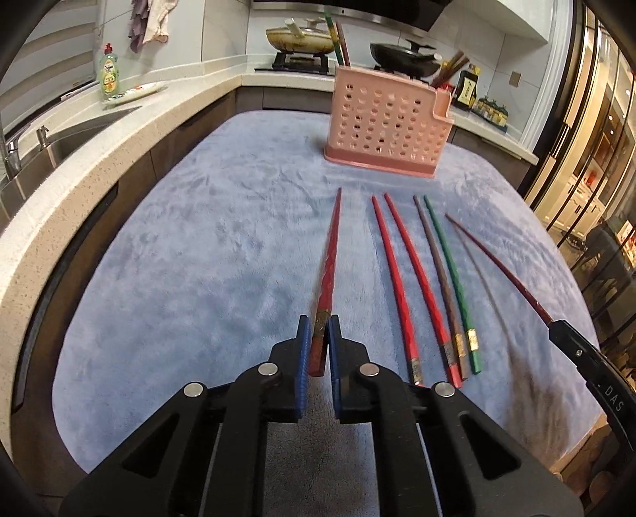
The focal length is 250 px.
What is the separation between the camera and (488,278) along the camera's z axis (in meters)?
0.22

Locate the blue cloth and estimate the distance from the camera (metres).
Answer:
[179,259], 0.191 metres

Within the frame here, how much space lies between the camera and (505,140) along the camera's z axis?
70.2cm

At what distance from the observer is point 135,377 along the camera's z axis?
119 mm

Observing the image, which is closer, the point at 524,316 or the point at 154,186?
the point at 524,316

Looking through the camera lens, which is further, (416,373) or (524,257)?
(524,257)

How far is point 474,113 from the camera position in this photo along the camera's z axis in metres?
1.01

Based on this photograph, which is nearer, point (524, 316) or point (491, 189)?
point (524, 316)

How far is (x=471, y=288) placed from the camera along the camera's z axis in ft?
0.69

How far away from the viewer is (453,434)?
43 mm

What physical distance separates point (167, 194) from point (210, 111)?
350 millimetres

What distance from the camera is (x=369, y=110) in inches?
10.84

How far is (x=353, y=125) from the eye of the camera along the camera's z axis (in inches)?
11.63

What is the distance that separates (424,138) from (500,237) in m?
0.18

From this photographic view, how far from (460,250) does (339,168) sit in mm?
194

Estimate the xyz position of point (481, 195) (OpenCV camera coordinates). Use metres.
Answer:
(0.283, -0.108, 0.347)

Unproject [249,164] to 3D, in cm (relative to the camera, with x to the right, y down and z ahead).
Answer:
(-9.4, -12.8, 30.8)

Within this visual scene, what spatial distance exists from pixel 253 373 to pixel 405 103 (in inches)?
13.22
